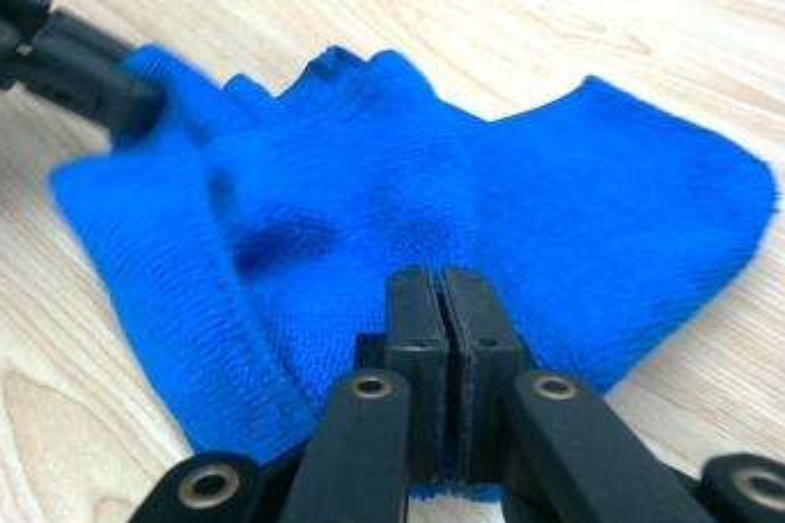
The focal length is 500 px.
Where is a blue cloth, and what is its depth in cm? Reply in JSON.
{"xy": [249, 214], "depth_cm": 16.2}
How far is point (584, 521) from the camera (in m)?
0.049
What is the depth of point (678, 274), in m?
0.142
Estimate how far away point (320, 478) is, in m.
0.053
